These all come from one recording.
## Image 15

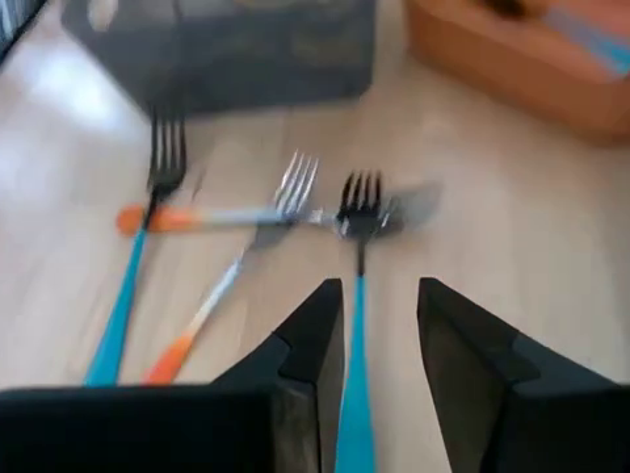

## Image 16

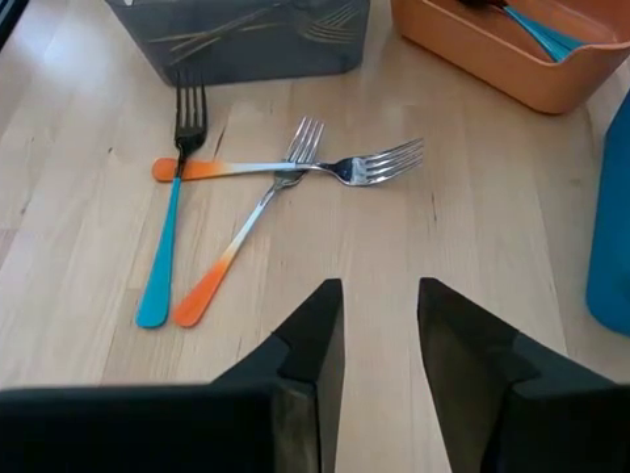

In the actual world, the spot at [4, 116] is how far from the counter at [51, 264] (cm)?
~16.4 centimeters

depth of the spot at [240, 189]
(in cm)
~31.9 centimeters

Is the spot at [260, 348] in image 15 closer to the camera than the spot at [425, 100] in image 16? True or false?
true

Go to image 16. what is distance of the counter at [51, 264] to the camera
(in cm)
~30.5 centimeters

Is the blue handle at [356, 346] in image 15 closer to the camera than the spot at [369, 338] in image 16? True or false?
true

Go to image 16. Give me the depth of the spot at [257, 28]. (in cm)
~32.7 centimeters

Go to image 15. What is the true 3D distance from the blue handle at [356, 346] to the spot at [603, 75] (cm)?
~18.6 centimeters

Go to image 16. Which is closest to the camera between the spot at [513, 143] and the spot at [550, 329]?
the spot at [550, 329]

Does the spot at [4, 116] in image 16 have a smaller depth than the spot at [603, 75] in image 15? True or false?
false

